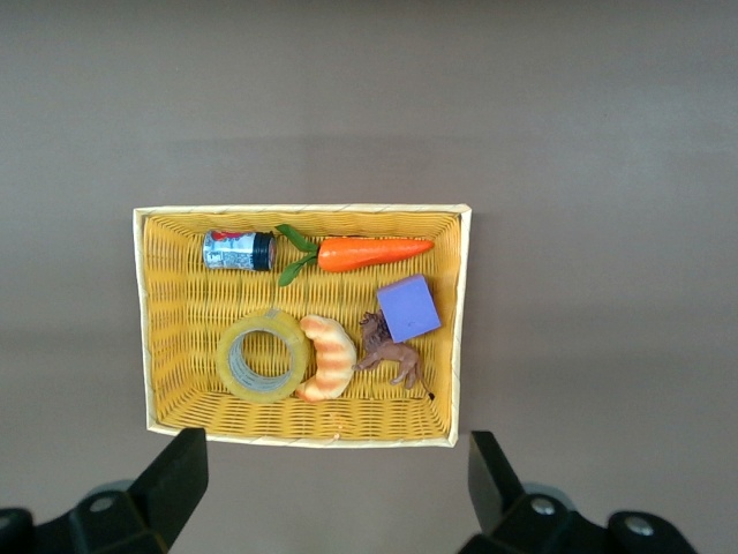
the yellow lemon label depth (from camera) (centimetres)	Not in frame.
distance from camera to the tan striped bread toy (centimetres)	55.8
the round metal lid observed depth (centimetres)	Not in view.
